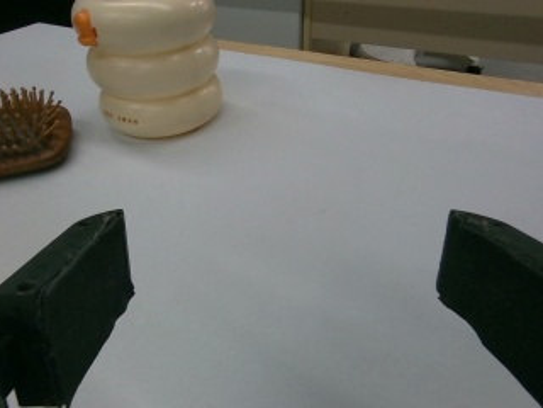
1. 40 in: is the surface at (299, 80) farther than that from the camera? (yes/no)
no
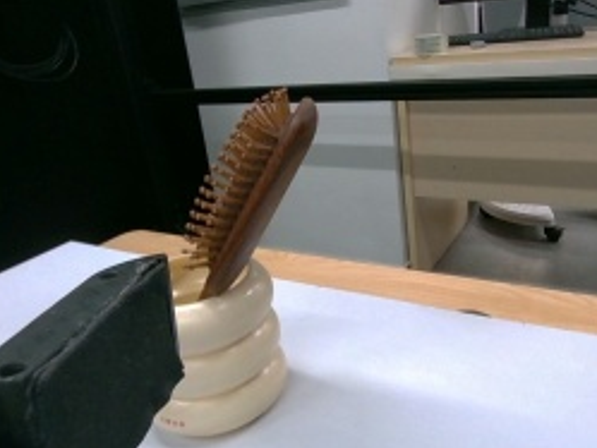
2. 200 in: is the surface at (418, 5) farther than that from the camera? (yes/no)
no
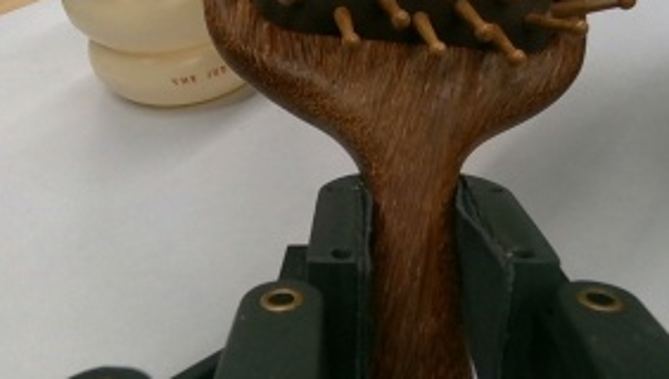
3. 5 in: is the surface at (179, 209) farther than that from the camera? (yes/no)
yes
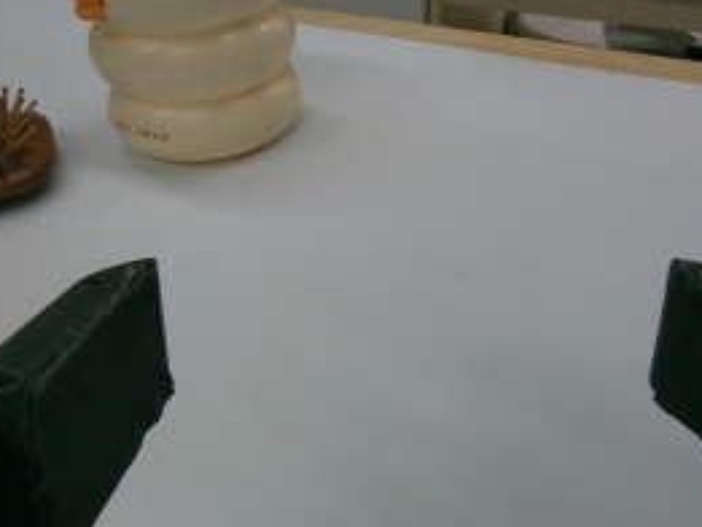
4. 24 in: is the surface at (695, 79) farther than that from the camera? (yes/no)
no
